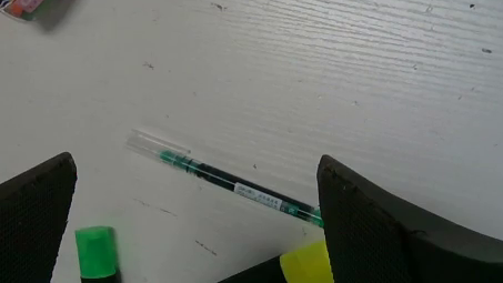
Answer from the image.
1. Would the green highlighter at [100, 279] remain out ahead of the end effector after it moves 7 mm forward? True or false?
true
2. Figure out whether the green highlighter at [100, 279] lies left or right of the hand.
Left for the green highlighter at [100, 279].
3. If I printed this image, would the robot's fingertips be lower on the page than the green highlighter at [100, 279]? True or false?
False.
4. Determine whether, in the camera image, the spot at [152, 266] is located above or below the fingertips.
In the camera image, the spot at [152, 266] is below the fingertips.
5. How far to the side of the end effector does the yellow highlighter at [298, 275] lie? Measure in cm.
Best guess: 5.3 cm right.
